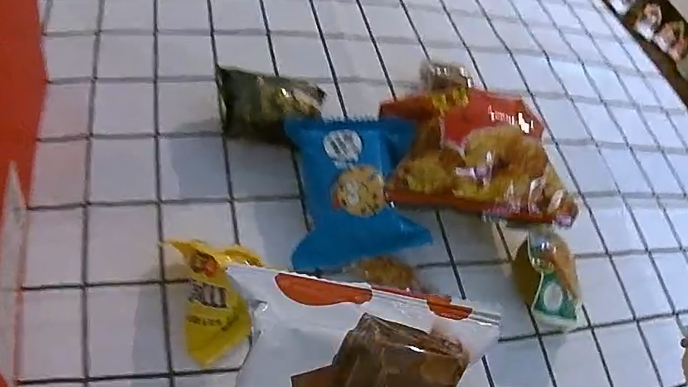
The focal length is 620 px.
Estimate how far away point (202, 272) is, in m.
0.26
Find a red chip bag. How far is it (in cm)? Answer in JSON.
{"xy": [478, 163], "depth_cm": 30.0}
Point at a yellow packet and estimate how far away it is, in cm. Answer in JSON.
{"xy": [208, 300], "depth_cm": 26.0}
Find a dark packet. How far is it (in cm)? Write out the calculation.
Position in the image: (262, 100)
Edges: (219, 99), (319, 117)
Span in pixels = sqrt((319 - 219)**2 + (117 - 99)**2) = 102 px
Actual span ~ 5.5 cm
Distance = focal length * actual span / span in pixels = 620 * 5.5 / 102 = 33.4 cm
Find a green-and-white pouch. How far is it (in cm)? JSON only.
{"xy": [553, 279], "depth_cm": 29.8}
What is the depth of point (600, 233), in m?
0.37
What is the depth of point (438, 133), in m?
0.30
